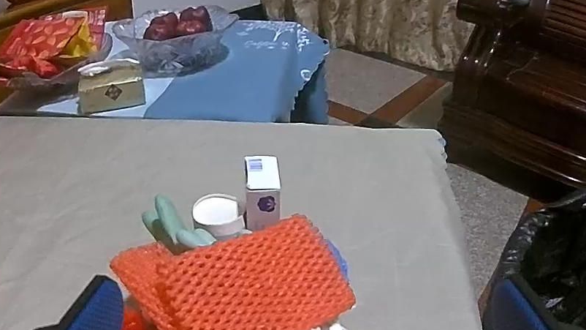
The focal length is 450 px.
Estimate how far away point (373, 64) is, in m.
2.336
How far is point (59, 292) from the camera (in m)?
0.397
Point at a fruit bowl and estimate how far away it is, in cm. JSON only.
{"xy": [171, 29], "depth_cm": 86.4}
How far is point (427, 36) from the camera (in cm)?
224.5
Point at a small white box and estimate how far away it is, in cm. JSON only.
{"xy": [264, 190], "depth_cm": 39.2}
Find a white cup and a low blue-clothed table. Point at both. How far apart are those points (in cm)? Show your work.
White cup: pixel (216, 214), depth ≈ 40.6 cm
Low blue-clothed table: pixel (233, 73), depth ≈ 87.6 cm
Difference in the image plane ≈ 23.0 cm
Depth difference = 87.6 - 40.6 = 47.0 cm
Distance = √(difference in the image plane² + depth difference²) = √(23.0² + 47.0²) = 52.3 cm
